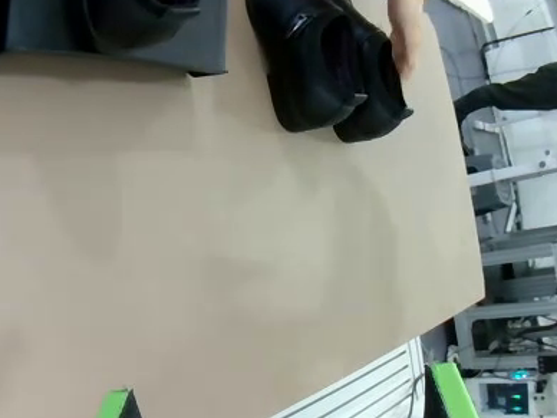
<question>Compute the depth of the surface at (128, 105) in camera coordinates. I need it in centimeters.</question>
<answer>Somewhere near 46.9 centimeters.</answer>
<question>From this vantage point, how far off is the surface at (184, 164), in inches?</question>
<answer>I'd say 20.0 inches.</answer>
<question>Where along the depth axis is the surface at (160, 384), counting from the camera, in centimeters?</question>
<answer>I'd say 44.4 centimeters.</answer>
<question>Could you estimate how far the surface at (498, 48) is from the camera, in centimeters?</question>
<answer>Around 414.9 centimeters.</answer>
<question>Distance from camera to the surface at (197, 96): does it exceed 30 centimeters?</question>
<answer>Yes.</answer>
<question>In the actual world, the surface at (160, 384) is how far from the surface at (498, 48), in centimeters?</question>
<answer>450.6 centimeters</answer>
